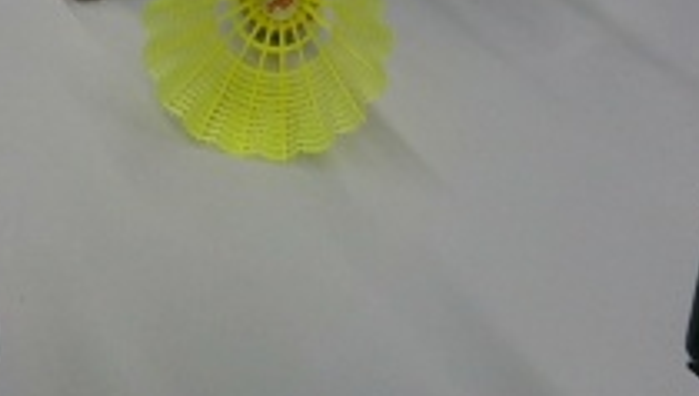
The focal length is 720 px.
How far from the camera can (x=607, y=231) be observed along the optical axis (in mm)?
219

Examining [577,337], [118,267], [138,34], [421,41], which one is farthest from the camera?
[421,41]

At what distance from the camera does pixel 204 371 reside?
15.6 centimetres

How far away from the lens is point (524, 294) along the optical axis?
7.63 inches

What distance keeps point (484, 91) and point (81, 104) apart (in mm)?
133

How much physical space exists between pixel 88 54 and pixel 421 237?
0.380ft

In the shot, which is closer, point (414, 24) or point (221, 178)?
point (221, 178)

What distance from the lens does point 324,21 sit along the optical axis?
19.3 centimetres

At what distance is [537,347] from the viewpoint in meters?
0.183

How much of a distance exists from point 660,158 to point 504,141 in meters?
0.055

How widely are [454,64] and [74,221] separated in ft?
0.476

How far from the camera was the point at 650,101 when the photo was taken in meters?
0.272

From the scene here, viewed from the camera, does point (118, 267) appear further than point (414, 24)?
No

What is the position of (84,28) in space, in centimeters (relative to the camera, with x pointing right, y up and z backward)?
(-8.6, 5.5, -22.6)

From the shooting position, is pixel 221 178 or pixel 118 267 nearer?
pixel 118 267

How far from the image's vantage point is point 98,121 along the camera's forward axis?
0.199 m

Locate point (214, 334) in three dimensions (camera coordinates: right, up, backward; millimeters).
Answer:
(-31, -31, -162)

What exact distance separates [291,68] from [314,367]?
0.083m

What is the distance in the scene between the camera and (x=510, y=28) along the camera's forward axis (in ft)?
0.939

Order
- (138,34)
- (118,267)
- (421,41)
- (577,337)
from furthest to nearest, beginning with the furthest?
(421,41)
(138,34)
(577,337)
(118,267)

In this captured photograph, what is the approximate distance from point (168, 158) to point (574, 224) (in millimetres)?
118

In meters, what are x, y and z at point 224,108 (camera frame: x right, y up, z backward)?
(-0.035, 0.025, -0.201)

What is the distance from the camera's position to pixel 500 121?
243 millimetres
